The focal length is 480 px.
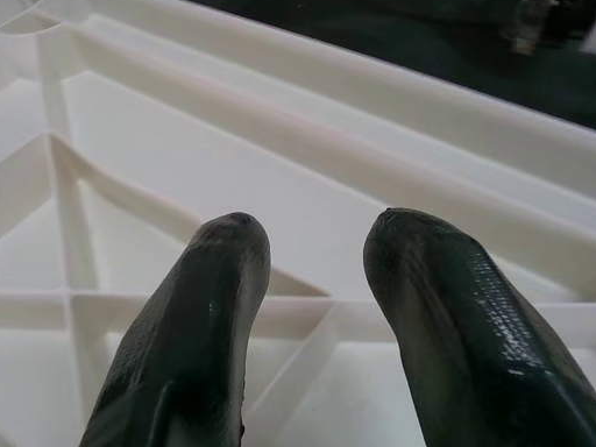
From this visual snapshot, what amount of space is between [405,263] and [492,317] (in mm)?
20

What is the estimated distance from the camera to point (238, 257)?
76 mm

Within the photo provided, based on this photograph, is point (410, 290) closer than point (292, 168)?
Yes

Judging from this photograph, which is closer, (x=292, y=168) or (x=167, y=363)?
(x=167, y=363)

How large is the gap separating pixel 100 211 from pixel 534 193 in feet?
0.56

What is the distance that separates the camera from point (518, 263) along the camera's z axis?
6.69 inches

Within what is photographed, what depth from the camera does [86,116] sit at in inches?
8.73

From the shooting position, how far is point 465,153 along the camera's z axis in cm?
19.3

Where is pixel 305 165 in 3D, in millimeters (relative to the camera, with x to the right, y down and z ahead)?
(3, -24, 198)

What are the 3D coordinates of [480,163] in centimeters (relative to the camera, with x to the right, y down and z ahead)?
(7.3, -2.4, 19.0)

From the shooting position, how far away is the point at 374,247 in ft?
0.32

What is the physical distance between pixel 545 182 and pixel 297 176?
0.313ft

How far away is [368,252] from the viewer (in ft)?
0.33

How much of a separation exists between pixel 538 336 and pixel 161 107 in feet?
0.67

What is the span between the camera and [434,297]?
0.07 m

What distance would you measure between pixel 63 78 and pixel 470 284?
0.24 m

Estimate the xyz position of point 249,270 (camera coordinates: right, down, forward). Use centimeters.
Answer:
(-0.8, 0.8, 8.0)

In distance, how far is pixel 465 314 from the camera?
6.4cm

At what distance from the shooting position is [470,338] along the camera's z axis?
0.06m
